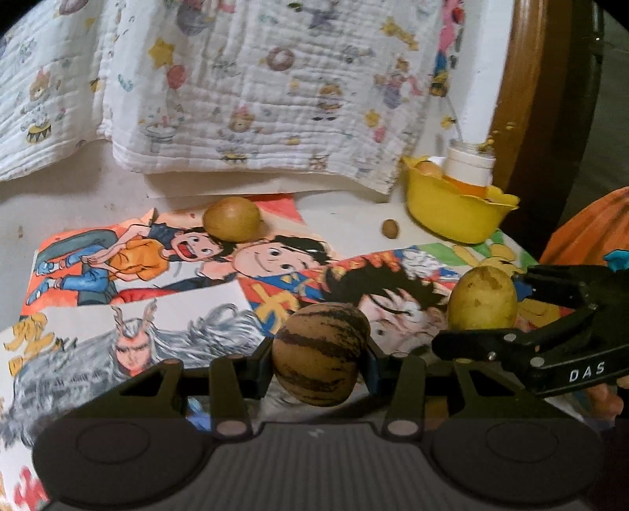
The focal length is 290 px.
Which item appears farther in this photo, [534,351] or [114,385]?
[114,385]

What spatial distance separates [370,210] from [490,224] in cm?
20.6

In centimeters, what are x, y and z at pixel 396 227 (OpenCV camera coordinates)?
(11.8, -6.6, 41.8)

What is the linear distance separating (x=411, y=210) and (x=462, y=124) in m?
0.270

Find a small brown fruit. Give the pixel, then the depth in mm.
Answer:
(390, 227), 416 mm

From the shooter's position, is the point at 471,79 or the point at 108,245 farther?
the point at 471,79

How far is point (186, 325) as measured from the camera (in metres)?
0.224

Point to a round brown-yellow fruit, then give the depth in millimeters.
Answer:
(232,219), 318 millimeters

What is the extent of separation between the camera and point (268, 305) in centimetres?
26.2

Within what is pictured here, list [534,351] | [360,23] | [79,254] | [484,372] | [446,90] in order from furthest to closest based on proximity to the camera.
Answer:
1. [446,90]
2. [360,23]
3. [79,254]
4. [534,351]
5. [484,372]

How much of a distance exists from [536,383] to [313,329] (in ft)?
0.348

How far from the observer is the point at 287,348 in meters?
0.123

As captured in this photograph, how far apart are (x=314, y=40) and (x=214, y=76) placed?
0.444ft

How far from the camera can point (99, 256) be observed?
0.855 ft

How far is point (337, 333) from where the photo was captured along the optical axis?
0.122 metres

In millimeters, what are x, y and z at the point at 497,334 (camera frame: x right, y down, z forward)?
(96, 33, 131)

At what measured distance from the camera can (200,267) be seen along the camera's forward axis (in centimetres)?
29.4

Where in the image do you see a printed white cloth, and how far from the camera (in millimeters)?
(255, 86), 284 millimeters

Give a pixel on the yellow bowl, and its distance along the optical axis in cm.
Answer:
(451,214), 40.6 cm

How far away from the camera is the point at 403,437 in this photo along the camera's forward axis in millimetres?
54

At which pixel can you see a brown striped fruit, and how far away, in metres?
(320, 351), 0.117 metres

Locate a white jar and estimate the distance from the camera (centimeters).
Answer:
[469, 165], 38.5 centimeters

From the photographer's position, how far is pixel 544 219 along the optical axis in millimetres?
575
